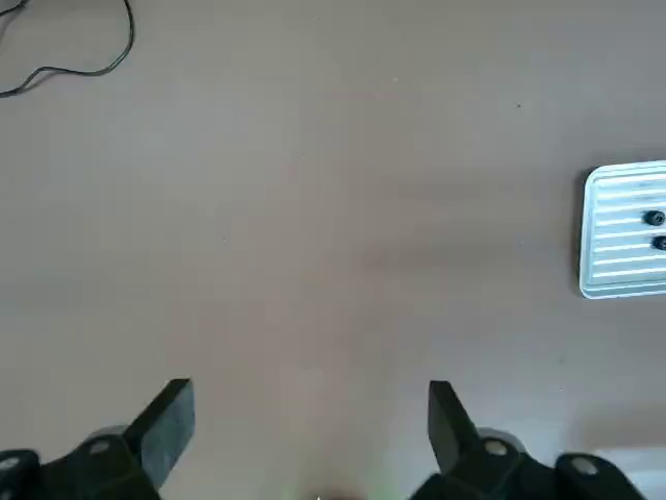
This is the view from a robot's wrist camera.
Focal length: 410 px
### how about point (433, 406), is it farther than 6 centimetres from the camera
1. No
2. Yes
2

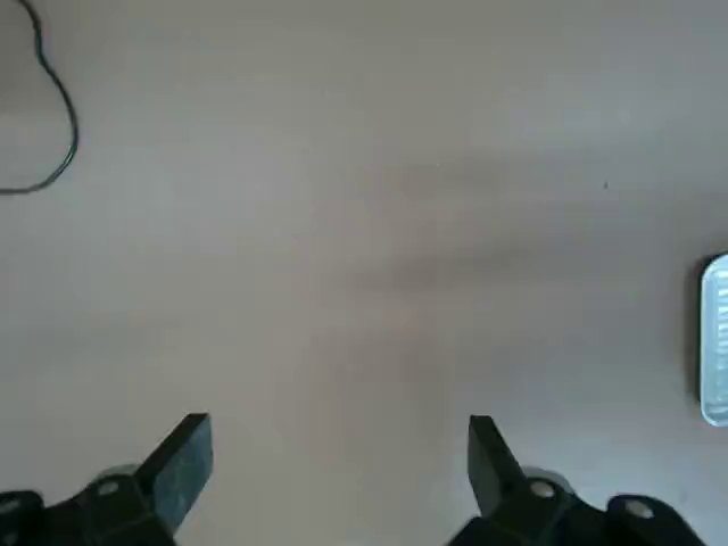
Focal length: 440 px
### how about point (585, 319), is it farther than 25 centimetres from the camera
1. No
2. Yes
2

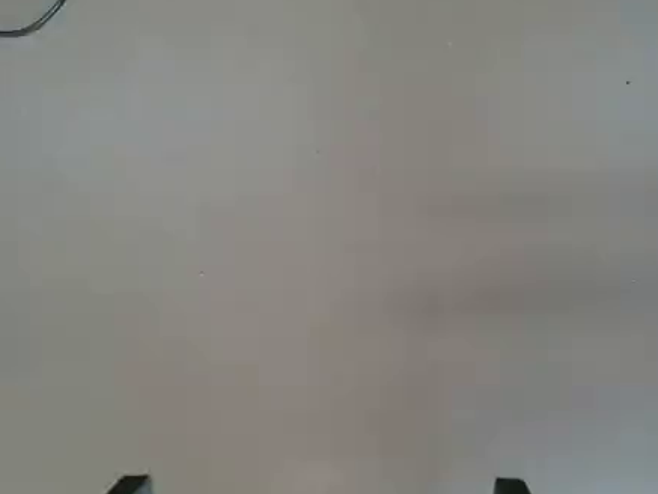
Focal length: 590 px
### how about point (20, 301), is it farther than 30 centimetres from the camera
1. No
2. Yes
2

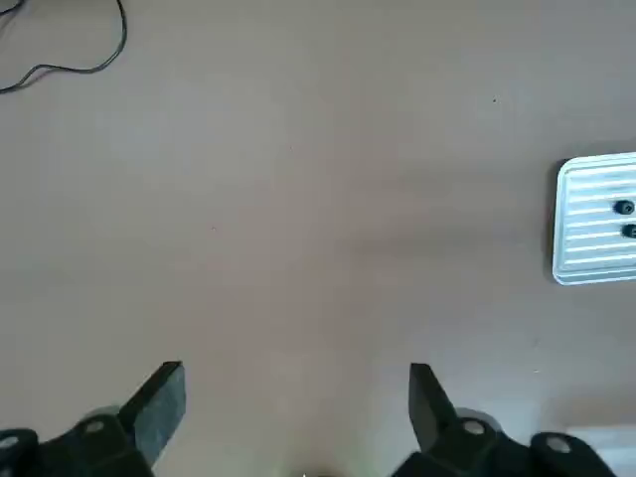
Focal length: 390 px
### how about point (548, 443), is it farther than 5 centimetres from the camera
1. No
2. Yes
2

